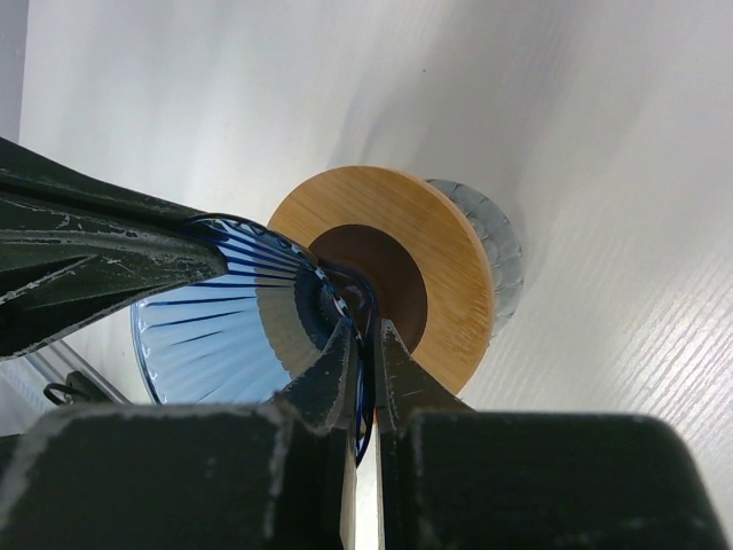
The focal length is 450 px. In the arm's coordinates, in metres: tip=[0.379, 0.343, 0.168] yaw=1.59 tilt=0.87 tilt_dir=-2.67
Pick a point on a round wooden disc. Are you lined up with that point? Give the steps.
Round wooden disc: at (393, 201)
Spot straight below the gripper: (427, 300)
Offset right in the image ≈ -0.017 m
Offset up in the image ≈ 0.044 m
Image right, in the arm's axes = (cos(yaw), sin(yaw)) = (cos(1.59), sin(1.59)) = (-0.019, 1.000)
Image up, in the arm's axes = (-sin(yaw), cos(yaw)) = (-1.000, -0.019)
Move = offset right × image right + offset up × image up = -0.017 × (-0.019, 1.000) + 0.044 × (-1.000, -0.019) = (-0.044, -0.018) m
Goal = tip + move = (0.379, 0.343) + (-0.044, -0.018) = (0.335, 0.325) m
Length of the move = √((-0.044)² + (-0.018)²) = 0.048 m
Lined up (within 0.02 m)? 0.048 ≥ 0.02, so no
